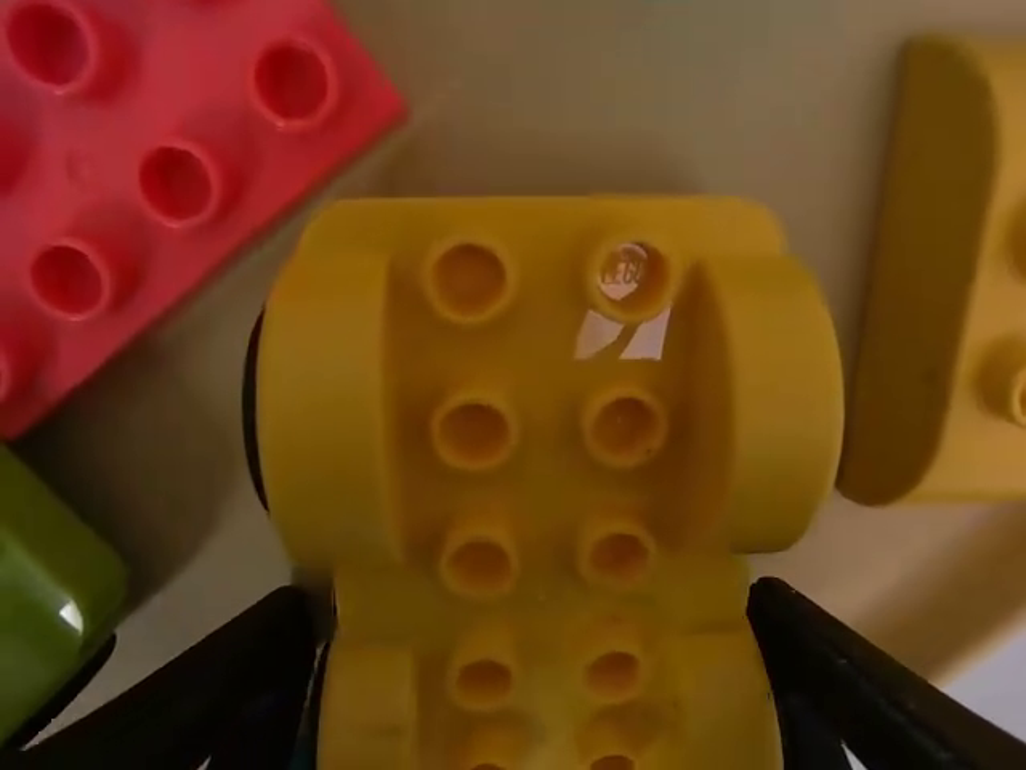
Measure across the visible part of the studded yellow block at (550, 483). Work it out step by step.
True span ≈ 5.3 cm
Opposite edges: (263, 483), (831, 483)
Span in the image = 831 − 263 = 568 px
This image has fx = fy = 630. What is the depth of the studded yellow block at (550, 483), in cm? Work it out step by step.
Distance from the camera = focal length × true span ÷ span in the image = 630 × 5.3 ÷ 568 = 5.9 cm
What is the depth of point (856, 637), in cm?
7.2
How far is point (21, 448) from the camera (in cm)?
8.7
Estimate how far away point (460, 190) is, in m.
0.08
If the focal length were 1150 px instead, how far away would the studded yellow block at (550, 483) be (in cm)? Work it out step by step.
Distance from the camera = focal length × true span ÷ span in the image = 1150 × 5.3 ÷ 568 = 10.7 cm
